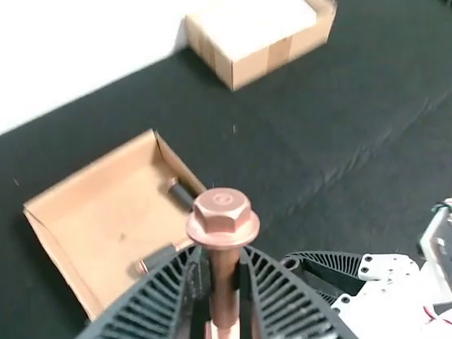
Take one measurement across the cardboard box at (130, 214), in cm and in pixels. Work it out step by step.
Actual size ≈ 15.0 cm
Edges: (55, 263), (192, 174)
Size in the image = √((192 − 55)² + (263 − 174)²) = 163 px
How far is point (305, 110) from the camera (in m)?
0.477
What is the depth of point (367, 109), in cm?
48.5
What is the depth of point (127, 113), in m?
0.455
